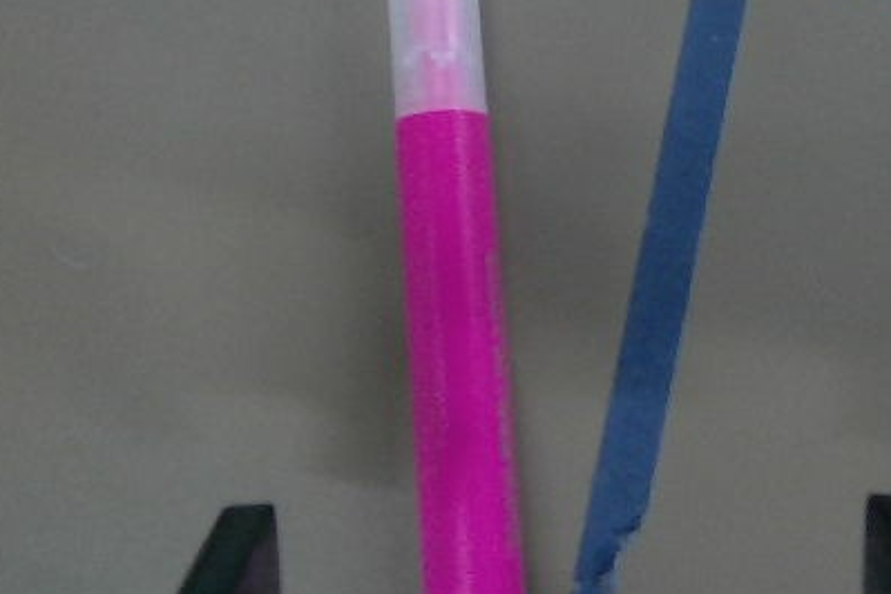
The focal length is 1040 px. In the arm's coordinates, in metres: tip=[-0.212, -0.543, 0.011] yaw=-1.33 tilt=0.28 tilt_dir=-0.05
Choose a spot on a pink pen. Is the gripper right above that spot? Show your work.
Pink pen: pixel (472, 559)
Where the gripper would land: (554, 518)
Error right in the picture: about -0.014 m
Error up in the picture: about -0.004 m
Picture right, in the arm's axes = (cos(yaw), sin(yaw)) = (cos(-1.33), sin(-1.33)) = (0.238, -0.971)
Picture up, in the arm's axes = (-sin(yaw), cos(yaw)) = (0.971, 0.238)
Move = error right * picture right + error up * picture up = -0.014 * (0.238, -0.971) + (-0.004) * (0.971, 0.238) = (-0.007, 0.013) m
Target = tip + move = (-0.212, -0.543) + (-0.007, 0.013) = (-0.219, -0.530) m
Length of the move = sqrt((-0.007)^2 + 0.013^2) = 0.015 m
Lined up (within 0.02 m)? 0.015 < 0.02, so yes
